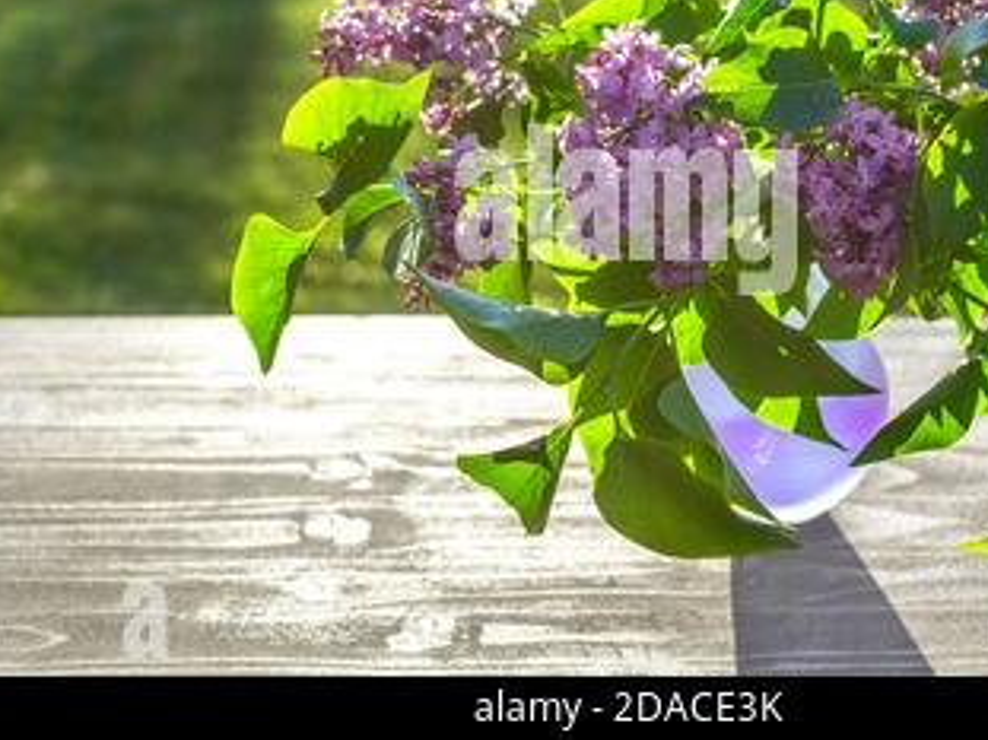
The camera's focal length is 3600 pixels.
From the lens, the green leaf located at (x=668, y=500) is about one hundred forty-three centimetres away.
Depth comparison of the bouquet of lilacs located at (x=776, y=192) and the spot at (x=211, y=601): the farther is the spot at (x=211, y=601).
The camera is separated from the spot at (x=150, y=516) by one hundred seventy-four centimetres.
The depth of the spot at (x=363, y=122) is one hundred forty-five centimetres.
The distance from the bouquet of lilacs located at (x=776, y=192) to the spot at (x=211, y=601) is forty centimetres.
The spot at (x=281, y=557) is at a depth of one hundred seventy centimetres.
